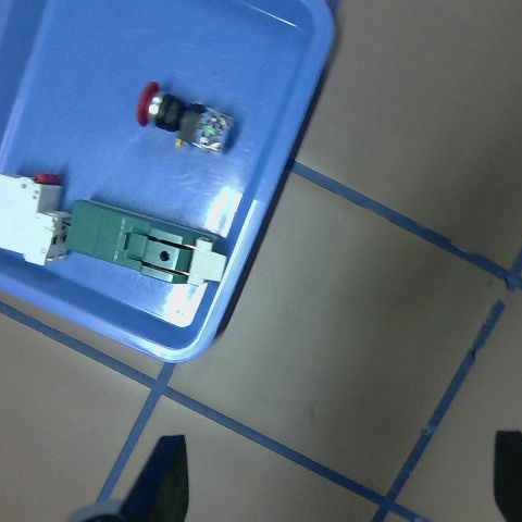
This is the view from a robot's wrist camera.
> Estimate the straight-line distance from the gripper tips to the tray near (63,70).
16.6 inches.
